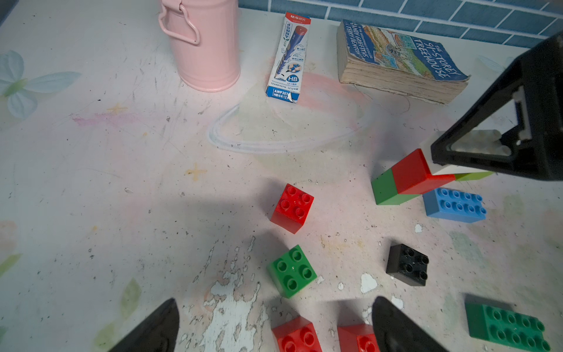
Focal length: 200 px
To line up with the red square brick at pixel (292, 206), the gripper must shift right.
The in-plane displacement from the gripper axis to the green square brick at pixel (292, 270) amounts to 15 mm to the right and 53 mm down.
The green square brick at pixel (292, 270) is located 85 mm from the end effector's fingertips.
